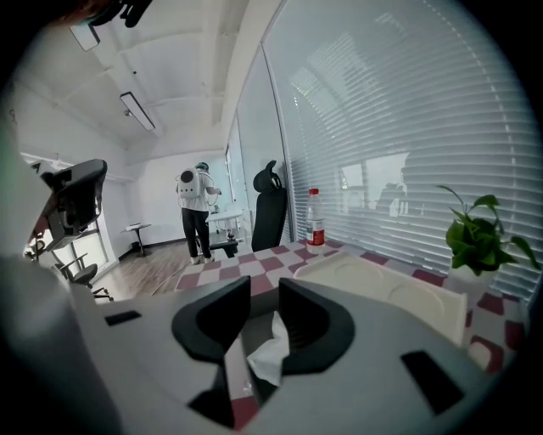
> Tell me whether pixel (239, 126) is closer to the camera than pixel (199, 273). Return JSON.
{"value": false}
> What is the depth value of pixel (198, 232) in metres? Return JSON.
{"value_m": 1.9}
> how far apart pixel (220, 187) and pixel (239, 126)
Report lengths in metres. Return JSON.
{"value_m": 2.2}
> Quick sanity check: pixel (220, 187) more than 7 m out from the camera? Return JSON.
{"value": false}
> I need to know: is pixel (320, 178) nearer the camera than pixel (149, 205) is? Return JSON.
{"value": true}
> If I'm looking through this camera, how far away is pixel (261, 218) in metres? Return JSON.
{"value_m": 0.9}
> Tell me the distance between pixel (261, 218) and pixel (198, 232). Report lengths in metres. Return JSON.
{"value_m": 1.4}
